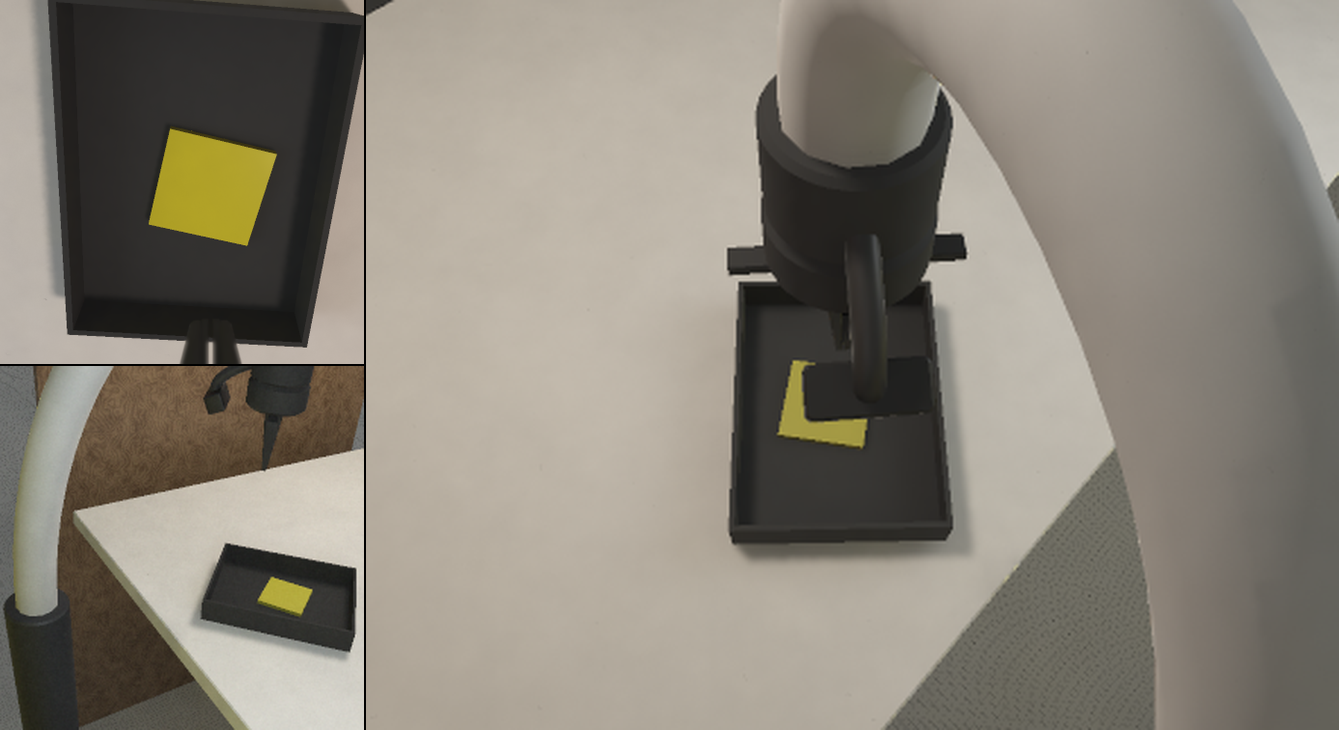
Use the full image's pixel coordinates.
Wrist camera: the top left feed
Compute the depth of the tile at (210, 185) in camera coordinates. About 299 millimeters.
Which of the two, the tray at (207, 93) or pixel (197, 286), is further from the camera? Pixel (197, 286).
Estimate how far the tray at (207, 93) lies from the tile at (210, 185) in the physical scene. About 58 millimeters.
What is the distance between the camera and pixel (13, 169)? About 311 millimeters.
